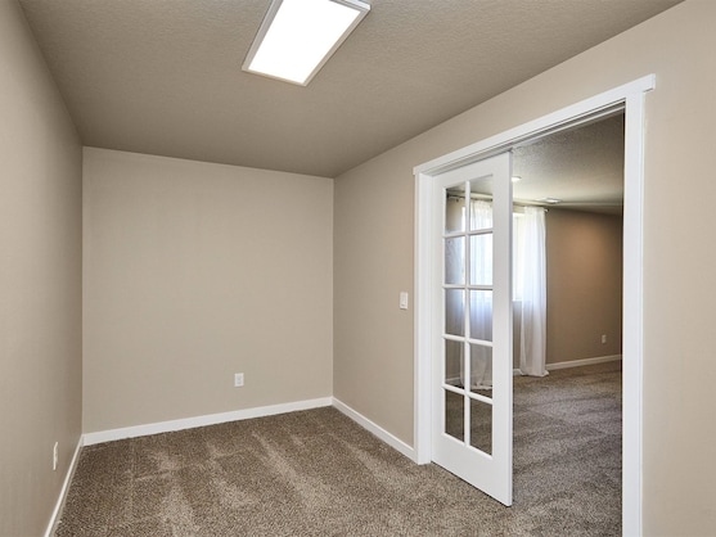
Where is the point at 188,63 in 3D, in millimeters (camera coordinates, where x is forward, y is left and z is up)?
(2059, 821, 991)

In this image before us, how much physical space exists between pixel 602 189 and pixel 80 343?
17.9 feet

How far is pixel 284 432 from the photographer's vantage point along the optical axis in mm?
3634

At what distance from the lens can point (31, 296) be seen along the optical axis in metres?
1.86

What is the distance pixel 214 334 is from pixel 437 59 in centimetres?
295

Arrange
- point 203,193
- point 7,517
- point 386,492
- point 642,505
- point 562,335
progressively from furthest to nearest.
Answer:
point 562,335 > point 203,193 > point 386,492 > point 642,505 > point 7,517

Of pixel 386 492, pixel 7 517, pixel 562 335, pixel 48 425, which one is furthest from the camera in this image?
pixel 562 335

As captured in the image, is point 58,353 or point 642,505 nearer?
point 642,505

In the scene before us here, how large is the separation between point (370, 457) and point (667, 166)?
8.37 feet

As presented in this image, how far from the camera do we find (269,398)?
412cm

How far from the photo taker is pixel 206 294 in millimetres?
3846

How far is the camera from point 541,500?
262 centimetres

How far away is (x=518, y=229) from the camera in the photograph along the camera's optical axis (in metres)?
6.18

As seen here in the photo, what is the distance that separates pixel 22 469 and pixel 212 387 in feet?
7.20

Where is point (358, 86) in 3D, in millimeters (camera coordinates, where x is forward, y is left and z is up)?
(2340, 2, 989)

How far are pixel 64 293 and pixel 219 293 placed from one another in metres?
1.36

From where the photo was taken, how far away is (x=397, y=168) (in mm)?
3376

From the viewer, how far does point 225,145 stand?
3353 millimetres

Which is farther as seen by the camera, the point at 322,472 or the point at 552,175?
the point at 552,175

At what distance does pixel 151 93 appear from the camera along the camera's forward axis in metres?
2.39

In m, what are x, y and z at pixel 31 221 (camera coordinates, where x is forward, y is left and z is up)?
(1.86, 1.44, 0.21)

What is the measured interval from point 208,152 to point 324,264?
61.2 inches

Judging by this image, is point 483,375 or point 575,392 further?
point 575,392
